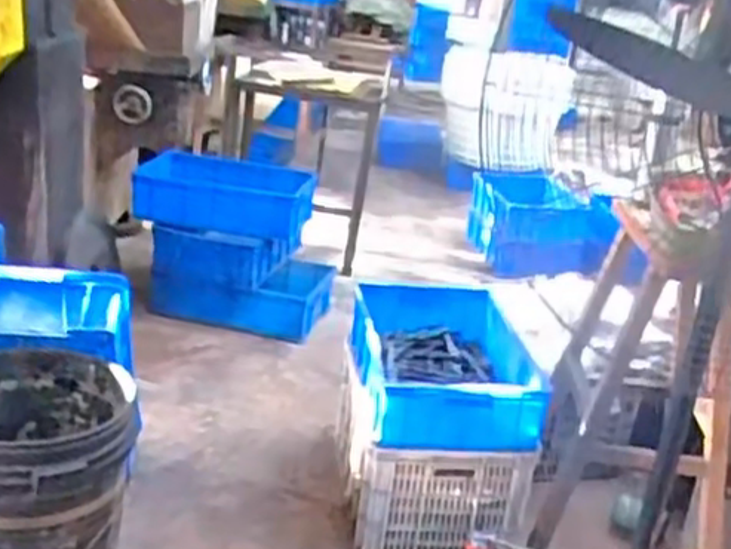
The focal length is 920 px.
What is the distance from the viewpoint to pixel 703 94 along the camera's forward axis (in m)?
1.21

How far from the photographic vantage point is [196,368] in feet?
9.52

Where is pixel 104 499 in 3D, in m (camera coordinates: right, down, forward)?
(-0.445, 0.384, 1.567)

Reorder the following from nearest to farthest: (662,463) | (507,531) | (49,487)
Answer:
(49,487) < (662,463) < (507,531)

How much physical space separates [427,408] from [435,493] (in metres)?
0.23

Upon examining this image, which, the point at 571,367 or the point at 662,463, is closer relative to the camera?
the point at 662,463

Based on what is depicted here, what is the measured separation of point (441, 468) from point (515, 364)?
45.7 centimetres

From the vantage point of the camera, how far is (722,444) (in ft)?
6.36

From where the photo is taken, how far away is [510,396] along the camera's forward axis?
1.88 m

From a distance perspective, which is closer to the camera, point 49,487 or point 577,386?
point 49,487

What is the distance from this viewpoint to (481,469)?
6.437 feet

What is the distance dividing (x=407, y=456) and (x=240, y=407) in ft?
2.89

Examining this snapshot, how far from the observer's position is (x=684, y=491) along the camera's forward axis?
195.6cm

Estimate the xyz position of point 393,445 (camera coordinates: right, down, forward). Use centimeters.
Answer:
(5.9, 35.7, 191.4)

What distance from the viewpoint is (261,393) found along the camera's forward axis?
277.4 cm

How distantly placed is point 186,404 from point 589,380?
1185 mm

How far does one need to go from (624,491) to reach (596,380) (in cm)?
29.4

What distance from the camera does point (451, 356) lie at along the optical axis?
2371 mm

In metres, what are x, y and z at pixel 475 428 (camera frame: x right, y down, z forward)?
(0.229, 0.321, 1.919)

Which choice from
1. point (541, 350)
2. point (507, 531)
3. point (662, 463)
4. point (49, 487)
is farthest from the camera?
point (541, 350)

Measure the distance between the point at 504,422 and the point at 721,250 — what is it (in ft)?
2.11

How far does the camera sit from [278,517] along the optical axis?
2.13 meters
